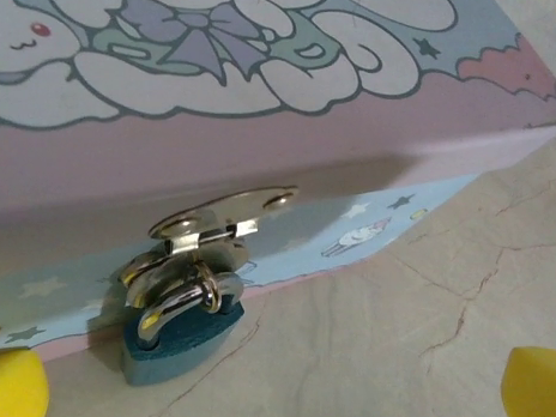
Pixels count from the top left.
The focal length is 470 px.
**Question:** What's the straight-line gap from fingertip to the pale-blue cartoon tin at (x=253, y=147), in inches? No need to be exact.
**Answer:** Approximately 2 inches.

**Question:** With respect to the TCP, which is closer, the small blue padlock at (x=181, y=338) or the silver hasp at (x=223, y=217)?
**Answer:** That would be the small blue padlock.

